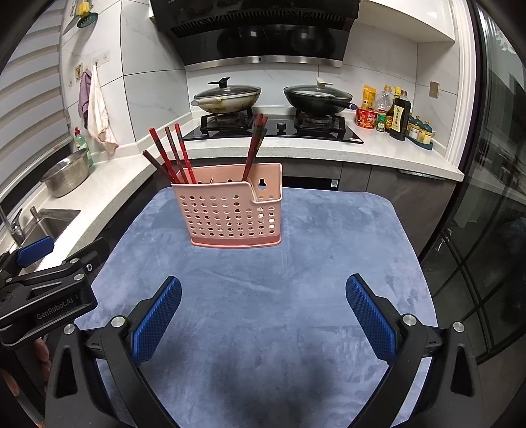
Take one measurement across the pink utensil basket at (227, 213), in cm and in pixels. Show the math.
Actual size ≈ 15.8 cm
Edges: (226, 165), (230, 248)
Apparent size = √((230 - 226)² + (248 - 165)²) = 83 px
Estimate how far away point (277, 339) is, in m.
0.26
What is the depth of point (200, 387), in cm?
20.1
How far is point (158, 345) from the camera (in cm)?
24.3
